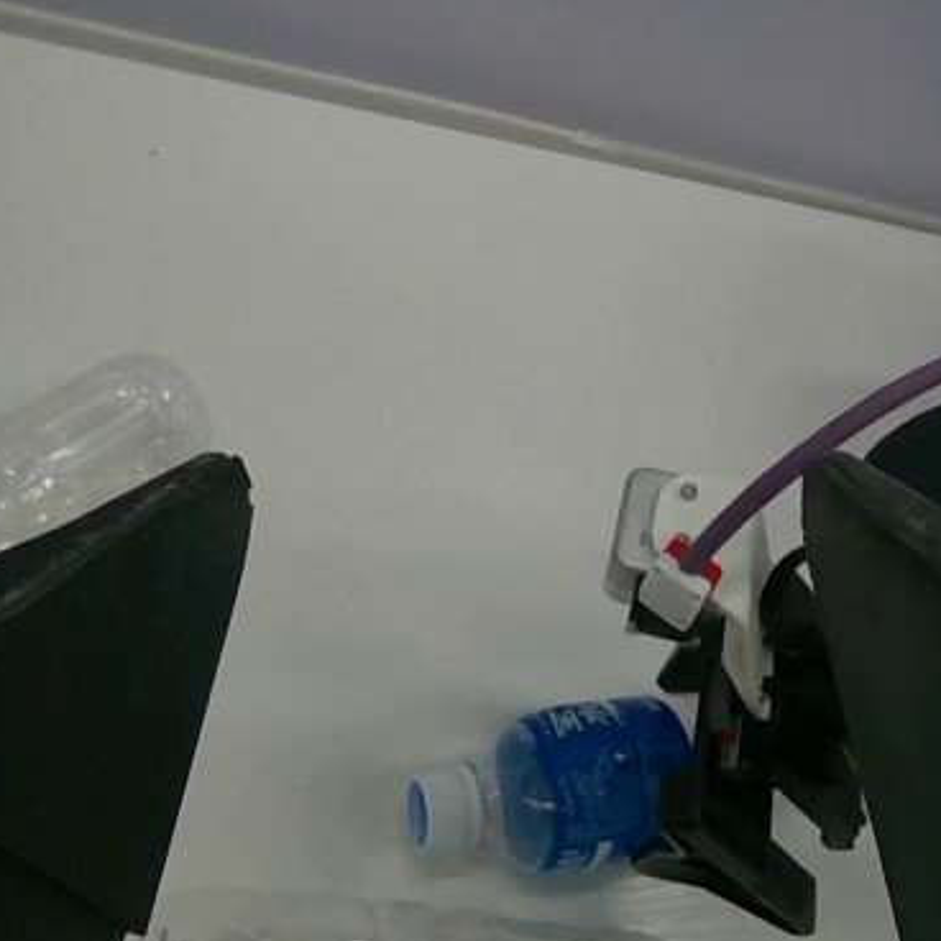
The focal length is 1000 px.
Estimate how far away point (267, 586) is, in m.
0.449
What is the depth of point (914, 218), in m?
0.938
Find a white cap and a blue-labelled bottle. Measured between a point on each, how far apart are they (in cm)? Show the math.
White cap: pixel (446, 799), depth ≈ 41.2 cm
Blue-labelled bottle: pixel (566, 793), depth ≈ 39.0 cm
Difference across the image ≈ 5.1 cm
Depth difference = 41.2 - 39.0 = 2.2 cm
Distance = sqrt(difference across the image^2 + depth difference^2) = sqrt(5.1^2 + 2.2^2) = 5.6 cm
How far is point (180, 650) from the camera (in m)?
0.122
